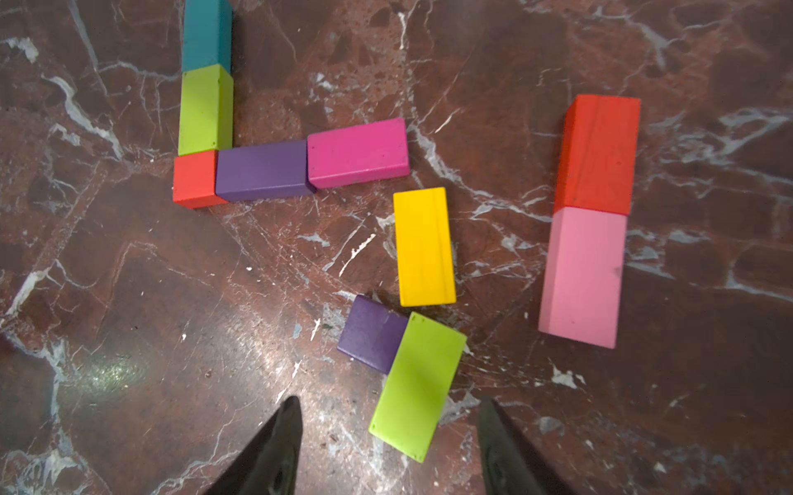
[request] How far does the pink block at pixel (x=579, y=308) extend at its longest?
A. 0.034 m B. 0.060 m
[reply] B
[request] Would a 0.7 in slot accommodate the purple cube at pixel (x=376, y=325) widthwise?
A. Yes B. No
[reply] B
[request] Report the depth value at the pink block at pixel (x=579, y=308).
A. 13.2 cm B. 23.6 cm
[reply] A
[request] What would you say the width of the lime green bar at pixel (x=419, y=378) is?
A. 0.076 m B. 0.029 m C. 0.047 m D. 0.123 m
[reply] B
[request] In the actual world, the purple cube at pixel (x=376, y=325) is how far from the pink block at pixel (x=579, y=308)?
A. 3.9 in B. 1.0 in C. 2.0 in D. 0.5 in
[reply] A
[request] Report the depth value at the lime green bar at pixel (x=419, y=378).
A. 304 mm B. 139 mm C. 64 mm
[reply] B
